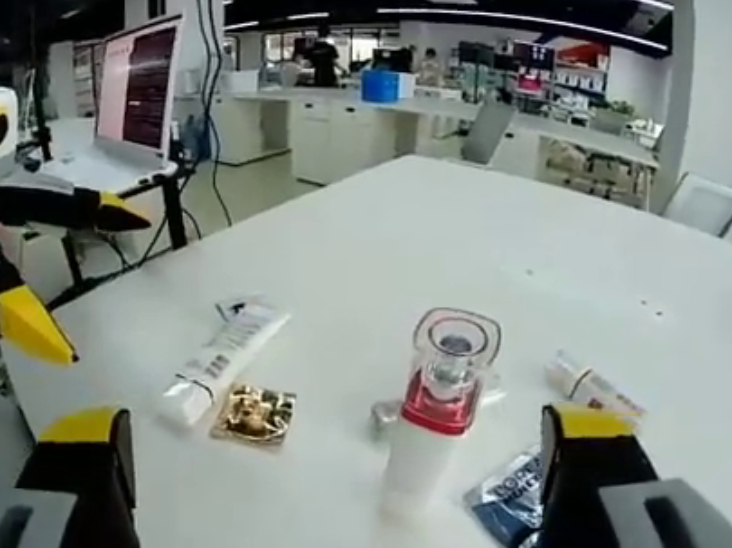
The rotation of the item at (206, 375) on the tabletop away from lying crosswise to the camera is 74°.
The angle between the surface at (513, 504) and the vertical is 87°.
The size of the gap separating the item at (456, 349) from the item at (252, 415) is 3.8 inches.
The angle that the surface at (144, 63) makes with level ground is 79°.
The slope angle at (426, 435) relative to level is 86°.
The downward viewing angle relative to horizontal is 31°.
